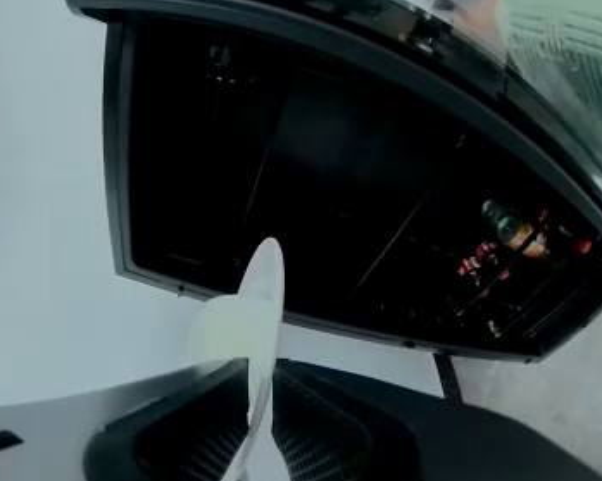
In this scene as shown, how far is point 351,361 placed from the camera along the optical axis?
0.745 meters

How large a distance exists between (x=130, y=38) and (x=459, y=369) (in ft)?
3.749

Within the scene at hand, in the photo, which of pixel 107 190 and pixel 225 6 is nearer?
pixel 225 6

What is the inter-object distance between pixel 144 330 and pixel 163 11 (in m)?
0.669

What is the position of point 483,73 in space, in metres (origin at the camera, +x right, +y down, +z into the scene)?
(0.124, -0.108, 0.141)

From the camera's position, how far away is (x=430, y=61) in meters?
0.138

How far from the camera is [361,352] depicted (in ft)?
2.556

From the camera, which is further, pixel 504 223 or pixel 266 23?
pixel 504 223

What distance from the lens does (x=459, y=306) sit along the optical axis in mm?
528

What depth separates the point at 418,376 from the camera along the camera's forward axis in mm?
774

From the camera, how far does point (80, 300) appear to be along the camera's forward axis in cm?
54.3

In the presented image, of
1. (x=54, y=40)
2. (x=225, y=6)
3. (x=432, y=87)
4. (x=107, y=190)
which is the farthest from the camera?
(x=54, y=40)

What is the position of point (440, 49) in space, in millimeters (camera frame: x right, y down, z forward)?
(91, -117, 134)

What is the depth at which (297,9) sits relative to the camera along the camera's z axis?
0.121m

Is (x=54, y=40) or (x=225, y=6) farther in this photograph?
(x=54, y=40)

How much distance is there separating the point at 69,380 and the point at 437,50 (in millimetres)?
797

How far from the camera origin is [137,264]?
1.039 ft

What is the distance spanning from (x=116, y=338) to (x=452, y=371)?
1066 mm

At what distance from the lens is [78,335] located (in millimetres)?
488

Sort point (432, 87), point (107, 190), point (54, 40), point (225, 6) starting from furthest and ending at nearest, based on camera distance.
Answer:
point (54, 40) → point (107, 190) → point (432, 87) → point (225, 6)

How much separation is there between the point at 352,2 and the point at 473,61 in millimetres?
86

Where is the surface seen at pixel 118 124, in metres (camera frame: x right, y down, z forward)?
(-0.169, -0.111, 0.197)

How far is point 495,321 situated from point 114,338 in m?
0.914
